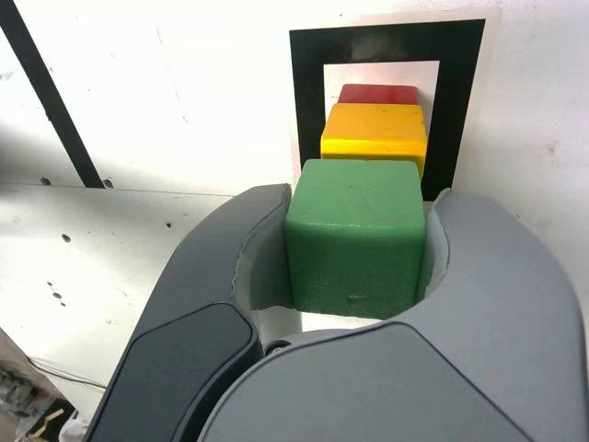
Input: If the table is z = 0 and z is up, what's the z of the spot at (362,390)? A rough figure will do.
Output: Relative to the table, the height of the spot at (362,390) is 182 mm.
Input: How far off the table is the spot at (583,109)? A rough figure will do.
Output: Measured up from the table, the spot at (583,109) is at 0 mm.
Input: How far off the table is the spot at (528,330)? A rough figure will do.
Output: The spot at (528,330) is 167 mm above the table.
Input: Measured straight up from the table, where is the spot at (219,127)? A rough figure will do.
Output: Relative to the table, the height of the spot at (219,127) is 0 mm.
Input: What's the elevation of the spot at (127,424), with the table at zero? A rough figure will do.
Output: Relative to the table, the height of the spot at (127,424) is 192 mm.
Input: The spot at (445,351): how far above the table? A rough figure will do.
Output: The spot at (445,351) is 174 mm above the table.
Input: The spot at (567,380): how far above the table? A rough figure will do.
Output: Relative to the table, the height of the spot at (567,380) is 176 mm.
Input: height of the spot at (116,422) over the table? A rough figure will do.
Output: The spot at (116,422) is 192 mm above the table.
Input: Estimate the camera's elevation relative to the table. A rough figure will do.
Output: The camera is 210 mm above the table.
